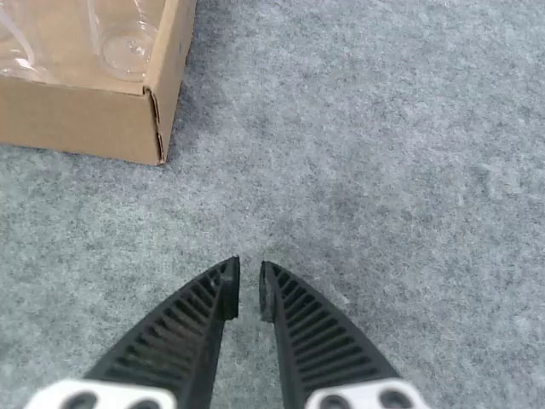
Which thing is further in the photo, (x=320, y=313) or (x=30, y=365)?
(x=30, y=365)

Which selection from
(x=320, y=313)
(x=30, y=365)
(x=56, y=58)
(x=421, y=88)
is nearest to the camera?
(x=320, y=313)

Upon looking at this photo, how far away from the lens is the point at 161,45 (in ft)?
0.47

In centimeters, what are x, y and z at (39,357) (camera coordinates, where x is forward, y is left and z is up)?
(14.6, 9.2, -5.8)

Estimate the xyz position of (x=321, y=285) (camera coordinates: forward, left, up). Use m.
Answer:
(0.176, -0.019, -0.037)

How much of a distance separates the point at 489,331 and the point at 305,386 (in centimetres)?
13.7

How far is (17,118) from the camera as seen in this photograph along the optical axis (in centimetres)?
14.9

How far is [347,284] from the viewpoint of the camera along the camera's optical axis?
179 mm

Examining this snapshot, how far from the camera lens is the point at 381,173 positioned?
0.20m

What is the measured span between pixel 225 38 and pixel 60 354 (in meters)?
0.17

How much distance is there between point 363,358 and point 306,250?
91 millimetres

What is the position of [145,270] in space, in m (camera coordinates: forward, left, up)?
(0.165, 0.058, -0.028)

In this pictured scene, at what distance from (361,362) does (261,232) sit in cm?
9.7

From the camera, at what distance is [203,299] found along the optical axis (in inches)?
4.45

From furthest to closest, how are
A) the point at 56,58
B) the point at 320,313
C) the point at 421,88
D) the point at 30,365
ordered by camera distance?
1. the point at 421,88
2. the point at 56,58
3. the point at 30,365
4. the point at 320,313

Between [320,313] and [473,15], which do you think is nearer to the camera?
[320,313]

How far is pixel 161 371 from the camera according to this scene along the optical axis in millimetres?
82

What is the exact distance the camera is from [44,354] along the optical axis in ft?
0.48

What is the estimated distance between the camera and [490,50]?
0.25 m

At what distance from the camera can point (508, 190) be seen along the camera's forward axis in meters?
0.21

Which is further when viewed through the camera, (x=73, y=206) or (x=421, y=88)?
(x=421, y=88)

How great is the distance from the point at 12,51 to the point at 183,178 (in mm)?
100

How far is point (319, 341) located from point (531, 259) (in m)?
0.16
